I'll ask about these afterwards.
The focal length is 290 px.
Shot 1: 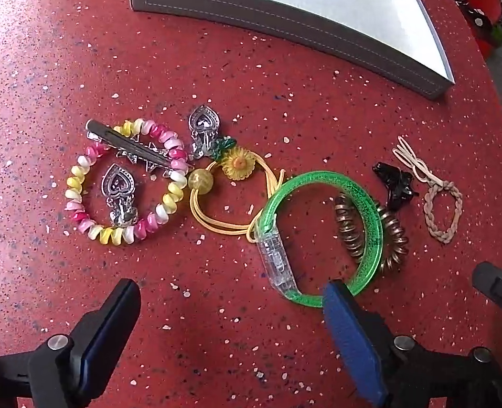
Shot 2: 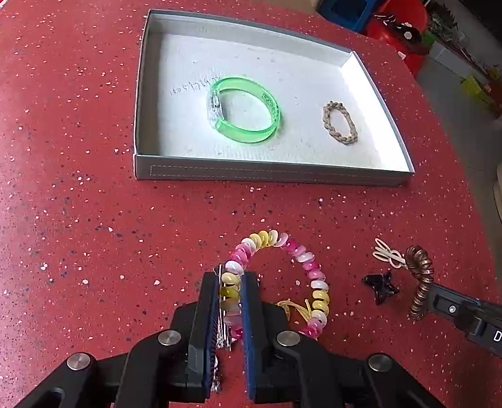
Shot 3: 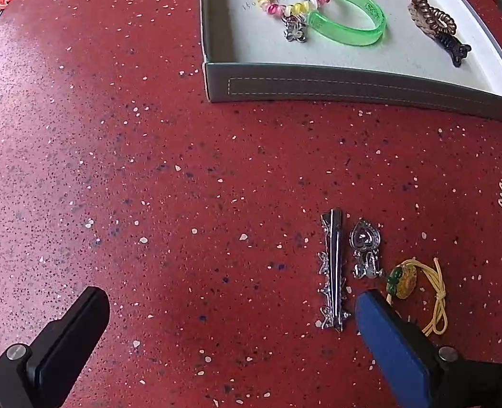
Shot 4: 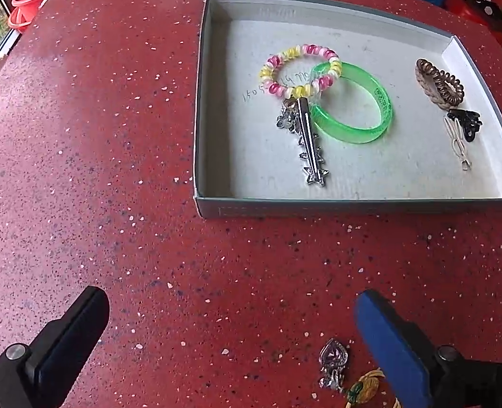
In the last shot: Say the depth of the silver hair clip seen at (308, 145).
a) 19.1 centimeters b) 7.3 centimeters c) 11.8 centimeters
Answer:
a) 19.1 centimeters
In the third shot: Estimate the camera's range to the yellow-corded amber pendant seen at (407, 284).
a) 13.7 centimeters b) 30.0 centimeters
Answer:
a) 13.7 centimeters
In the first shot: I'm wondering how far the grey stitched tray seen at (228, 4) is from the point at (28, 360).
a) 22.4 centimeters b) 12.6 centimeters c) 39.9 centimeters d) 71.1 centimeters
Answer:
a) 22.4 centimeters
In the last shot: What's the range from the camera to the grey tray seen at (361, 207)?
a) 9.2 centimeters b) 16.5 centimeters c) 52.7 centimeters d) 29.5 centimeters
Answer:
b) 16.5 centimeters
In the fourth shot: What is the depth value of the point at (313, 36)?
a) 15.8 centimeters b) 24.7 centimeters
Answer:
b) 24.7 centimeters
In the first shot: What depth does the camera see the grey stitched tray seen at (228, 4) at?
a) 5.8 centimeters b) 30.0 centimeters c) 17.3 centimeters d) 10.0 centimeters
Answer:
c) 17.3 centimeters
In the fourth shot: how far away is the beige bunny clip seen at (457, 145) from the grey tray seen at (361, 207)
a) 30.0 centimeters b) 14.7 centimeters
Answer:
b) 14.7 centimeters
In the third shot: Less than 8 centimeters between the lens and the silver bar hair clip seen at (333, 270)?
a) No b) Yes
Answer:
a) No
